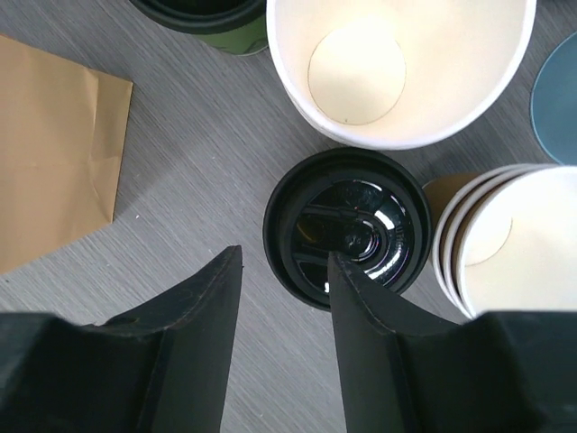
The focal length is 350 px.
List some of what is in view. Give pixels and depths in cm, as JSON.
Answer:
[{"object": "black lid", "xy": [347, 225], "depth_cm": 17.3}, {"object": "lidless cream cup", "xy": [397, 63], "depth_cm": 22.0}]

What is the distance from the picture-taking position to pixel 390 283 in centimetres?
17.9

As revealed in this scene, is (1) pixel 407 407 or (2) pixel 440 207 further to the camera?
(2) pixel 440 207

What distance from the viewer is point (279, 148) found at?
26.8cm

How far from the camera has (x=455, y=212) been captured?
0.175 metres

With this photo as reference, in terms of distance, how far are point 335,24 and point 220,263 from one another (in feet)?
0.564

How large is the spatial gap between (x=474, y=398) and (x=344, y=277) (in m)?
0.069

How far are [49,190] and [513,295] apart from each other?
27.6cm

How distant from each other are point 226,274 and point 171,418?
4.7 cm

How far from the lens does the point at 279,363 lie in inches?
11.92

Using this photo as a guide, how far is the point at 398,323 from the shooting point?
73mm

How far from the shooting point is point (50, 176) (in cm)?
18.8

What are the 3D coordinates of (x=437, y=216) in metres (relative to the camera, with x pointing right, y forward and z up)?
(0.081, 0.194, 0.000)

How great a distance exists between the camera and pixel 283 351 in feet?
0.986

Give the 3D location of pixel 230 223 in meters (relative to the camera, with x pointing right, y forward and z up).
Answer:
(-0.047, 0.280, -0.006)

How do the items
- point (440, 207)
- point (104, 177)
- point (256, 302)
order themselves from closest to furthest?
point (440, 207)
point (104, 177)
point (256, 302)

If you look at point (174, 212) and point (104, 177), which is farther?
point (174, 212)

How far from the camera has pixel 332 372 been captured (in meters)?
0.303
